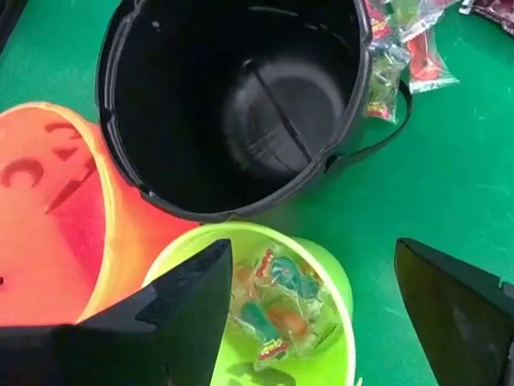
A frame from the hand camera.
Measured from the fingertips, the black bucket @ (232,97) is 25.7 cm away.
Lining the jaws up with the lime green bucket @ (281,311) requires a translation of 1.4 cm to the left and 14.0 cm down.
Ignoring sideways offset, the lime green bucket @ (281,311) is ahead of the fingertips along the approach axis by 14.4 cm.
I need to move sideways to line up with the orange bucket @ (29,214), and the move is 25.1 cm to the left.
The forward distance from the fingertips along the approach axis to the orange bucket @ (29,214) is 20.0 cm.
